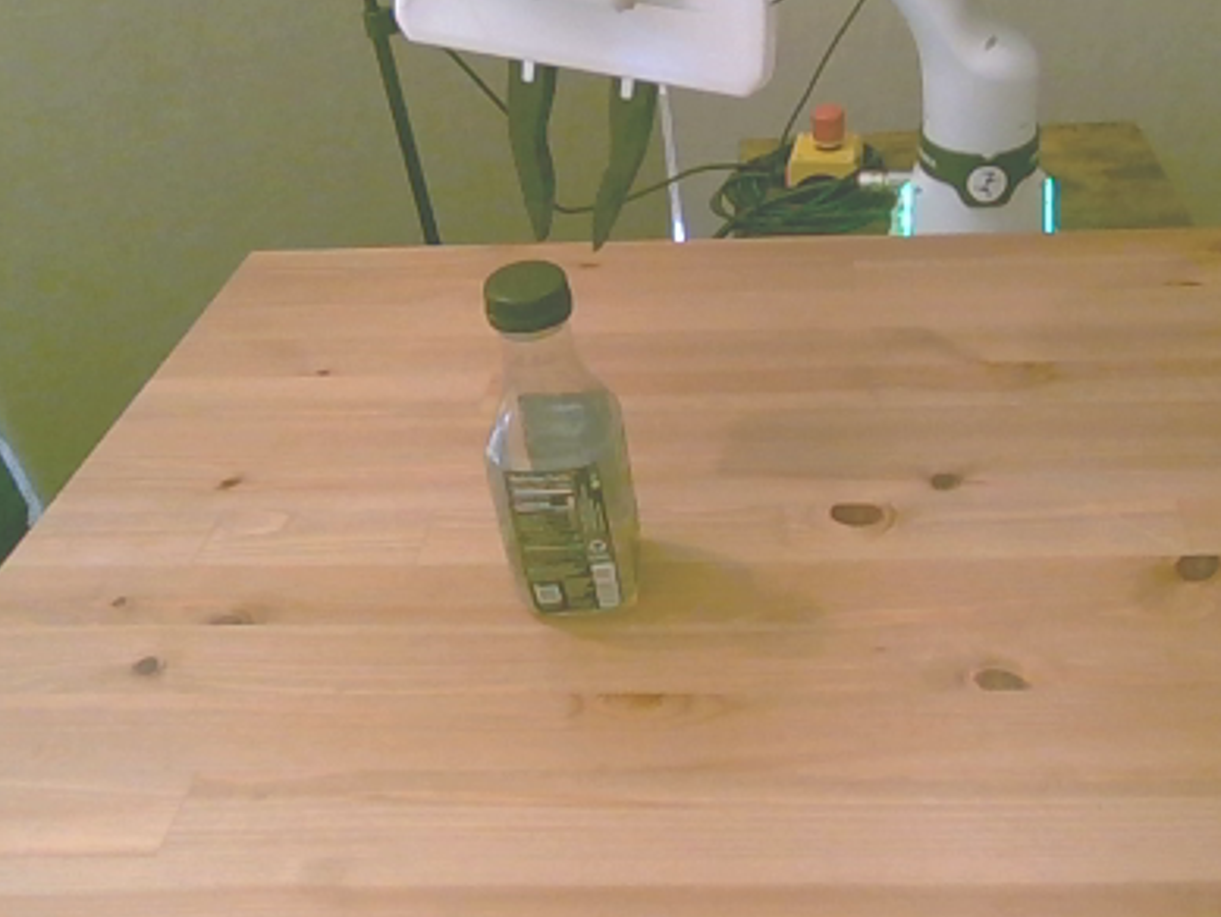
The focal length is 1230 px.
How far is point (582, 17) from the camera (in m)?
0.624
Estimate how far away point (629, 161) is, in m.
0.654
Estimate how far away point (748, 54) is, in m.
0.616
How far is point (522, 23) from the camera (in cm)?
63.0
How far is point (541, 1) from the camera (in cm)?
62.5
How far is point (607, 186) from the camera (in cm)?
66.0
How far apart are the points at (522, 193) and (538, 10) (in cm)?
10.0
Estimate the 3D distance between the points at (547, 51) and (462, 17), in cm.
4.8
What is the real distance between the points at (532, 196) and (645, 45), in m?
0.109
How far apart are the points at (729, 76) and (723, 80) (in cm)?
0.4
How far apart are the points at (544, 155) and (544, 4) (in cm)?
8.4
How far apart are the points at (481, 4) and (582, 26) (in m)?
0.054
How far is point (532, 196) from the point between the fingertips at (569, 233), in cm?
3.0
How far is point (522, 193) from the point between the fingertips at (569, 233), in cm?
3.5
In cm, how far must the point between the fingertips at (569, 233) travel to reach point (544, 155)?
4.6
